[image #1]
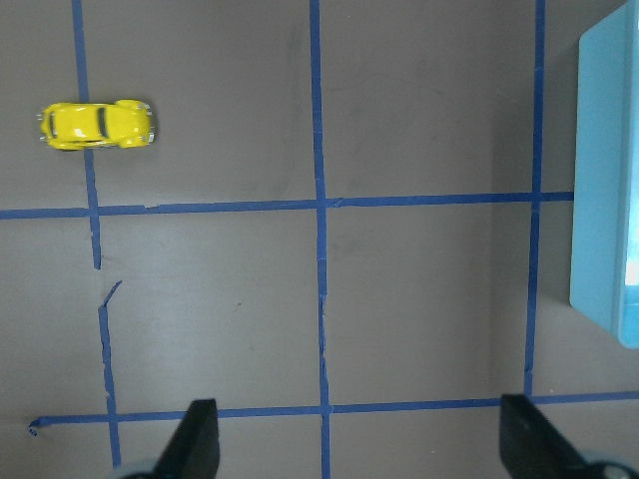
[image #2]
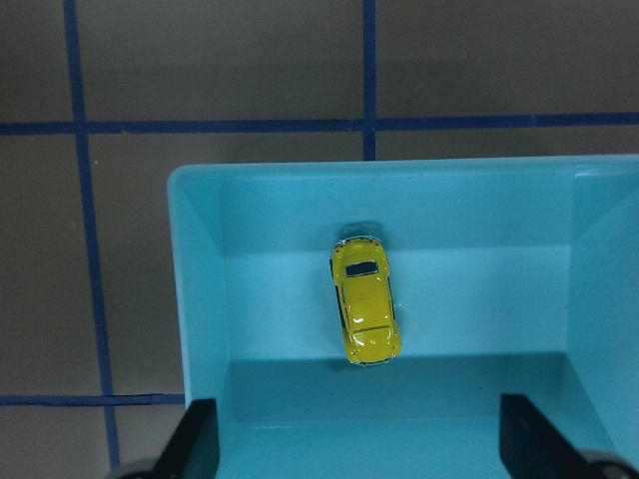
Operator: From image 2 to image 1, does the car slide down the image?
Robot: no
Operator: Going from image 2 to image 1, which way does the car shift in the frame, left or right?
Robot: left
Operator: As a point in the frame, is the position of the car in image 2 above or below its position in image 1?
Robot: below
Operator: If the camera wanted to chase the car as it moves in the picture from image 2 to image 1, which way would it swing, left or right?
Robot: left
